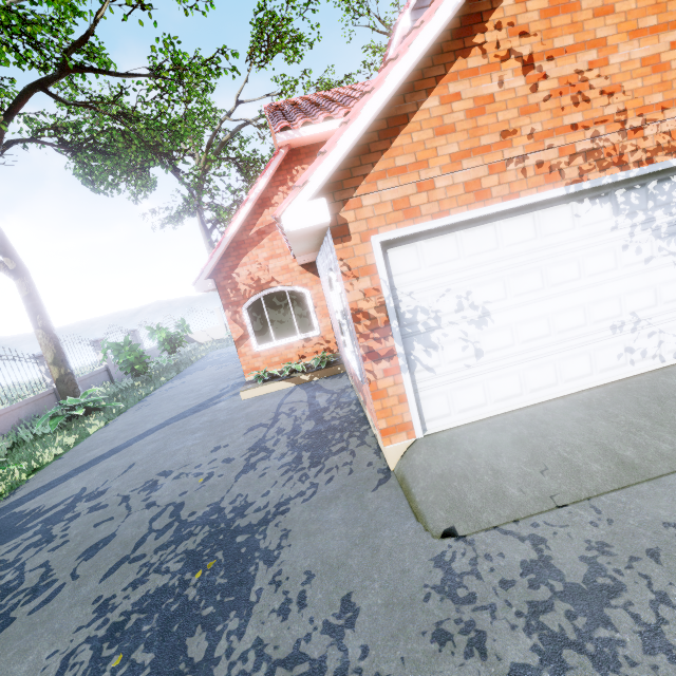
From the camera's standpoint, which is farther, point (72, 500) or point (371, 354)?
point (72, 500)

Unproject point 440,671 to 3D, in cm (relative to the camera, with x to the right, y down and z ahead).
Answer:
(66, 213, 216)

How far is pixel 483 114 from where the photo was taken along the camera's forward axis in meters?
3.77

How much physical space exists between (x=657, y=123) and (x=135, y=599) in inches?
304

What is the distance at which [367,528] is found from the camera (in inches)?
138

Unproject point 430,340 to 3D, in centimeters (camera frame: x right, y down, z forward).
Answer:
(116, 3, 424)

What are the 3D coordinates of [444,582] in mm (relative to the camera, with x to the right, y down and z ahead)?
(856, 1971, 2725)

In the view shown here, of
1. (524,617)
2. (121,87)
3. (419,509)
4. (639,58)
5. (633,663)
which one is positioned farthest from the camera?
(121,87)

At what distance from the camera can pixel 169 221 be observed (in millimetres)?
23656

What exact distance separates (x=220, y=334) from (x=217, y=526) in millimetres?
22977

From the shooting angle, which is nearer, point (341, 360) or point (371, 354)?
point (371, 354)

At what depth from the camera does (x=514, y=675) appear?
6.70 ft

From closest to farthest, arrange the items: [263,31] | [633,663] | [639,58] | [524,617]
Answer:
[633,663]
[524,617]
[639,58]
[263,31]

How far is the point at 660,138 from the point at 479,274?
8.56 feet

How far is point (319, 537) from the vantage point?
3.55 meters

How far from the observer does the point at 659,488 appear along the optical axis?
307cm

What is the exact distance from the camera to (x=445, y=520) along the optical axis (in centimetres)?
327

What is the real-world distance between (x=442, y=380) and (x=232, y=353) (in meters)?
15.4

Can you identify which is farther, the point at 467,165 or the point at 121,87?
the point at 121,87

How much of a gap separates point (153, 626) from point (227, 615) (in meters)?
0.70

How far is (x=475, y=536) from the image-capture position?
3076 mm

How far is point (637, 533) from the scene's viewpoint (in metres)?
2.71

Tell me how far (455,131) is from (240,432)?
246 inches
